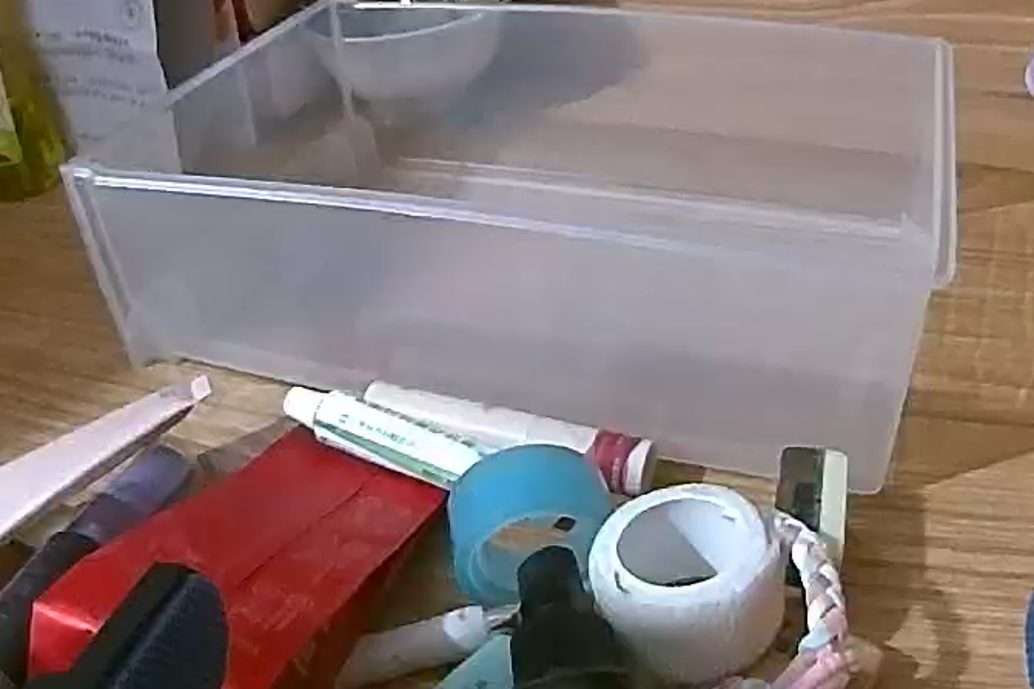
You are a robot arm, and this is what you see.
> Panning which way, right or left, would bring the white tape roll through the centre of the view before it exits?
right
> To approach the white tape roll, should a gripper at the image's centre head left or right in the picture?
right
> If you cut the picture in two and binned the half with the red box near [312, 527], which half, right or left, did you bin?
left
